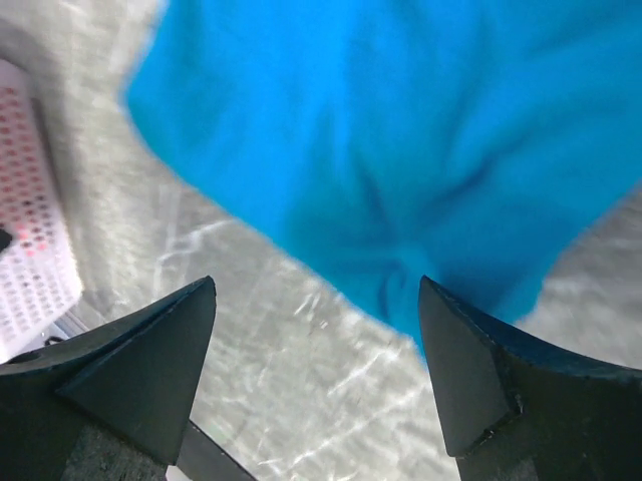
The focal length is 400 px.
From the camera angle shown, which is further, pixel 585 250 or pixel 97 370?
pixel 585 250

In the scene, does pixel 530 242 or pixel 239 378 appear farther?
pixel 239 378

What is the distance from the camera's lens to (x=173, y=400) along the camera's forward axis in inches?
4.29

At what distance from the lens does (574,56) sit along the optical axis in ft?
0.385

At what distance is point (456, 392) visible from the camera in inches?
4.00

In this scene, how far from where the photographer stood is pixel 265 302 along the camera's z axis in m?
0.274

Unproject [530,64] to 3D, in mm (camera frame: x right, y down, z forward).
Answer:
(64, -55, 124)

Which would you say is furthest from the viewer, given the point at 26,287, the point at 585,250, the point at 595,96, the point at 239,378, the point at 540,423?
the point at 26,287

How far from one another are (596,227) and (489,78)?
66mm

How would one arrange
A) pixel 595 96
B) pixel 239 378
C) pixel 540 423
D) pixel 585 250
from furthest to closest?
pixel 239 378 → pixel 585 250 → pixel 595 96 → pixel 540 423

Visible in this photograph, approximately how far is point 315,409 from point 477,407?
224 mm

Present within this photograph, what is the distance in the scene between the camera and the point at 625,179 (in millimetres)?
126

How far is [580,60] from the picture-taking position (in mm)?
117

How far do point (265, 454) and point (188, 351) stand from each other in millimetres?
302

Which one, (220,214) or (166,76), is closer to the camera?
(166,76)

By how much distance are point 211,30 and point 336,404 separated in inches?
9.28

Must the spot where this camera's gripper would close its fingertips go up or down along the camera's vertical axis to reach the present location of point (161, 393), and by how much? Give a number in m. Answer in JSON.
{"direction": "down", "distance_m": 0.022}

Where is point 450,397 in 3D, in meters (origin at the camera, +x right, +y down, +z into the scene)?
(0.033, 0.044, 0.108)

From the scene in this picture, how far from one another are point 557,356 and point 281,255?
185mm

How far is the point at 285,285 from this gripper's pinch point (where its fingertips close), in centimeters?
10.8

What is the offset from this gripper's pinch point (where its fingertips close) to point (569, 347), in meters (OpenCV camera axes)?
(0.104, 0.026, 0.012)

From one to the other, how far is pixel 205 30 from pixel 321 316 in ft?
0.543

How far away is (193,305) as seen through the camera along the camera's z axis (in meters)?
0.124

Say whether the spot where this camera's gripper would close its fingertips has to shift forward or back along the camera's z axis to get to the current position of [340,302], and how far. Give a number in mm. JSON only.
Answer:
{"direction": "forward", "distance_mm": 82}

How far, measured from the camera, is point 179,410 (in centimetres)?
11.3

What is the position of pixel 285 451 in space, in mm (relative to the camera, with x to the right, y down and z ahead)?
(-38, 187, 343)

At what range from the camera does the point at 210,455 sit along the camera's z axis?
1.480 feet
